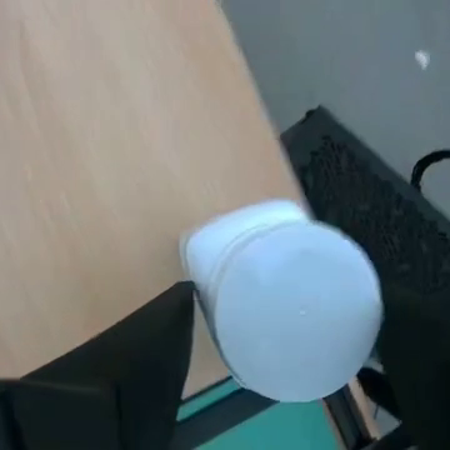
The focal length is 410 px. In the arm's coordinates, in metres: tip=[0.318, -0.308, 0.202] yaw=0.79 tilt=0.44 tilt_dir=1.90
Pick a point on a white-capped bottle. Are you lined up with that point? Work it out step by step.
White-capped bottle: pixel (284, 300)
Going straight down, the gripper lands at: (280, 297)
Error right in the image ≈ -0.004 m
Error up in the image ≈ 0.001 m
Image right, in the arm's axes = (cos(yaw), sin(yaw)) = (cos(0.79), sin(0.79)) = (0.704, 0.710)
Image up, in the arm's axes = (-sin(yaw), cos(yaw)) = (-0.710, 0.704)
Move = error right × image right + error up × image up = -0.004 × (0.704, 0.710) + 0.001 × (-0.710, 0.704) = (-0.004, -0.002) m
New position = tip + move = (0.318, -0.308) + (-0.004, -0.002) = (0.314, -0.310) m
Length of the move = √((-0.004)² + (-0.002)²) = 0.004 m
Lined up (within 0.02 m)? 0.004 < 0.02, so yes
